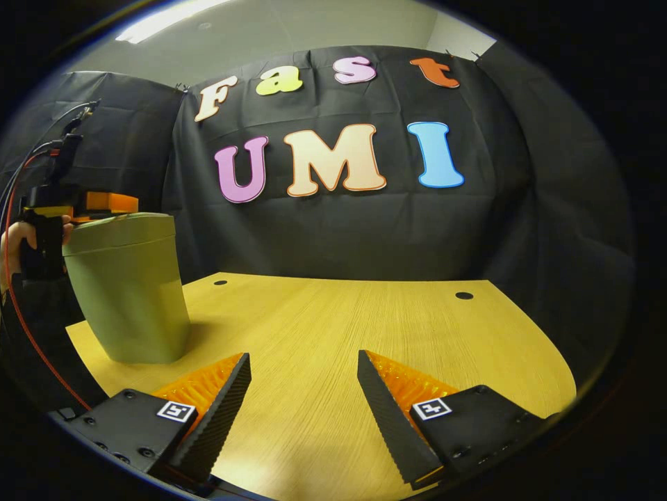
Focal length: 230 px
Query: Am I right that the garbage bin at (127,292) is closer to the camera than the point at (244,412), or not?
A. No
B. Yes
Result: A
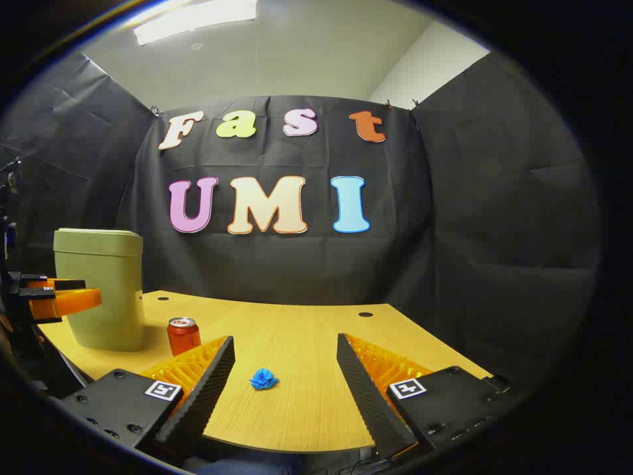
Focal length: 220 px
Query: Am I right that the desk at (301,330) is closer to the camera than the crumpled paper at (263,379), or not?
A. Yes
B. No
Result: B
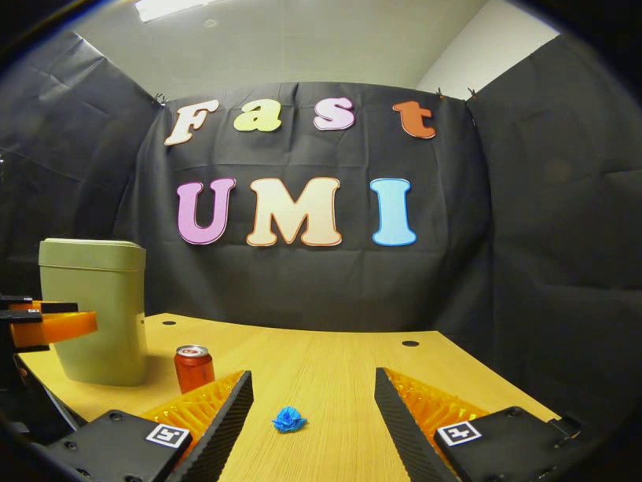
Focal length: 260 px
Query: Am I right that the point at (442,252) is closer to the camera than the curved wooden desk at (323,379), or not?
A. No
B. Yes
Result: A
